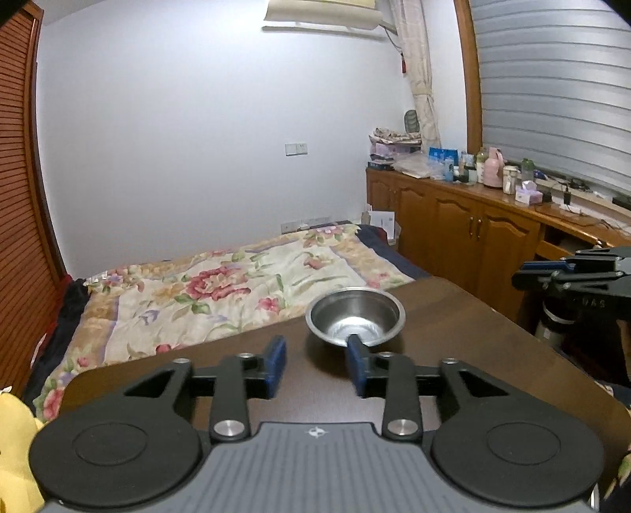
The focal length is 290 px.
> how far past the floral cover at (220, 283) is pixel (490, 249), depth-wise
I need it in millimeters.
187
> Of the two, the small steel bowl at (357, 318) and pixel (237, 182), which one is farther back?
pixel (237, 182)
> Who's farther from the camera here, the dark wooden table at (453, 339) or pixel (299, 319)?
pixel (299, 319)
> What is the depth value of pixel (391, 131), in millimeters?
1961
> dist the floral cover at (220, 283) to the dark wooden table at (453, 339), in millimeters?
923
> Need to know if pixel (314, 357) is further from the camera than pixel (135, 340). True or false?
False
> Depth estimate for pixel (447, 228), please. I need it in millimeters.
1536
> Report the point-to-point distance between the small steel bowl at (357, 318) and pixel (237, 182). I need it in millimeters.
1724
